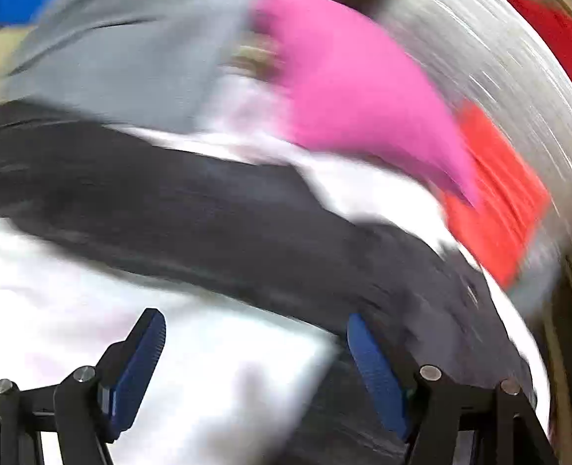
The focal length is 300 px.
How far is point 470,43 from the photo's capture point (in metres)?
0.61

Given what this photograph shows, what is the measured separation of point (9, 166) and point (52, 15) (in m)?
0.22

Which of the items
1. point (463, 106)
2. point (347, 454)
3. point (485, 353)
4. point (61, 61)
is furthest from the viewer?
point (463, 106)

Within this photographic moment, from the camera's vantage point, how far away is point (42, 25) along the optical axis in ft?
0.66

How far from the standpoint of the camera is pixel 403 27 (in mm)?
669

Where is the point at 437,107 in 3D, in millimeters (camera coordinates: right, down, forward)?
(236, -188, 394)

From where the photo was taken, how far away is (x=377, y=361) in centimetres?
8.6

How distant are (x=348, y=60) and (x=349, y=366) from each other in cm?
31.2

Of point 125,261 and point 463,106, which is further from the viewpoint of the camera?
point 463,106

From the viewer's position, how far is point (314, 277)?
22.2cm

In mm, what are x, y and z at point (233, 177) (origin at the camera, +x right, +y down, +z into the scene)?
(-48, -51, 272)

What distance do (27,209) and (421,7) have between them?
95.2cm

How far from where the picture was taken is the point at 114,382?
0.06m

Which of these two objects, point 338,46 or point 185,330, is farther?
point 338,46

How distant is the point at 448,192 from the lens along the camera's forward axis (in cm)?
48.2

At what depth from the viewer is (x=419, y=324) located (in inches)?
12.05

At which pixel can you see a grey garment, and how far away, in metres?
(136, 42), 0.276 metres

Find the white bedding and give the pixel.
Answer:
[7,315]

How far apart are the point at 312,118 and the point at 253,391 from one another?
0.26 m
